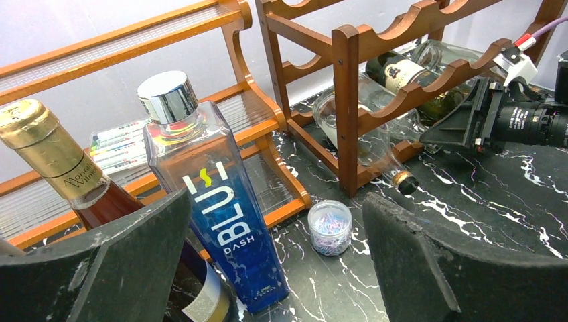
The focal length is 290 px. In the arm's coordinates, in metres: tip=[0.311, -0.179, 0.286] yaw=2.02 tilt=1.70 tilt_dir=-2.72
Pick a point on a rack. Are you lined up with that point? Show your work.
Rack: at (356, 43)
Where the gripper would land if it went straight down: below the image
Gap right in the image ≈ 0.084 m
Gap up in the image ≈ 0.211 m
Image right, in the arm's axes = (cos(yaw), sin(yaw)) = (cos(2.02), sin(2.02)) = (-0.434, 0.901)
Image up, in the arm's axes = (-sin(yaw), cos(yaw)) = (-0.901, -0.434)
Move = gap right × image right + gap up × image up = 0.084 × (-0.434, 0.901) + 0.211 × (-0.901, -0.434) = (-0.227, -0.016) m
New position = tip + move = (0.311, -0.179) + (-0.227, -0.016) = (0.084, -0.195) m
Distance to move = √((-0.227)² + (-0.016)²) = 0.228 m
Lined up (within 0.02 m)? 0.228 ≥ 0.02, so no
